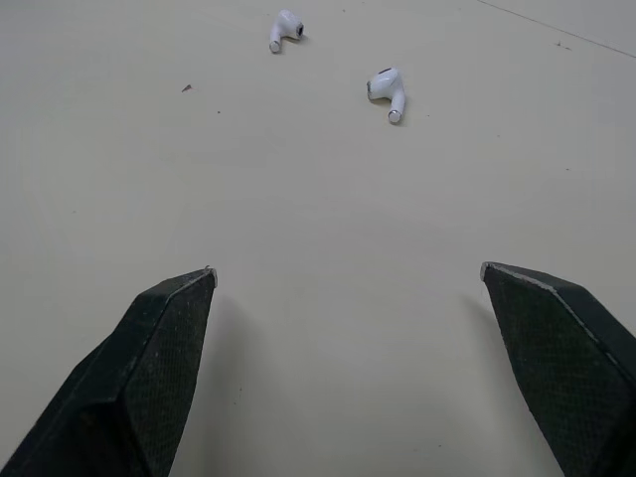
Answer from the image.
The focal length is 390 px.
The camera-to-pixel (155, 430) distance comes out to 0.06 m.
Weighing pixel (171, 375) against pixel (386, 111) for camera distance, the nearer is pixel (171, 375).
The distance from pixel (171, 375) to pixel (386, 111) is 0.15 m.
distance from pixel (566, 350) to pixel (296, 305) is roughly 0.07 m
